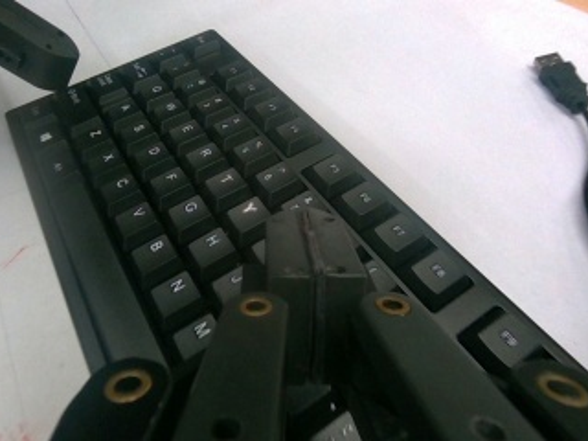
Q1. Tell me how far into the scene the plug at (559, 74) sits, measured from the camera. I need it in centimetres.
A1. It's 22.9 cm away.

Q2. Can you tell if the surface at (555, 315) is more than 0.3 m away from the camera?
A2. no

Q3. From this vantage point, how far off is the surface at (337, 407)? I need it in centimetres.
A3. The camera is 11.4 cm from the surface at (337, 407).

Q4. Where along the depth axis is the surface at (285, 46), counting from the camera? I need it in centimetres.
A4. Around 25.4 cm.

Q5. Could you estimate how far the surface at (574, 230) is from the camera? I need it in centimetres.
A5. 17.7 cm or so.

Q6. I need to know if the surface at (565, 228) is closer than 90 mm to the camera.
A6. no

